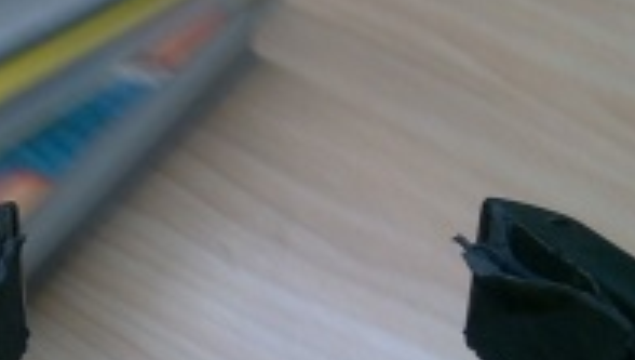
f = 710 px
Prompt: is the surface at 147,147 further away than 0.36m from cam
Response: no

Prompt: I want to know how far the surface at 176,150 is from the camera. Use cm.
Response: approx. 23.3cm

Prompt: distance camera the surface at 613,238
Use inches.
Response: approx. 9.5in

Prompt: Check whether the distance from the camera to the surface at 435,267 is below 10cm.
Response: no

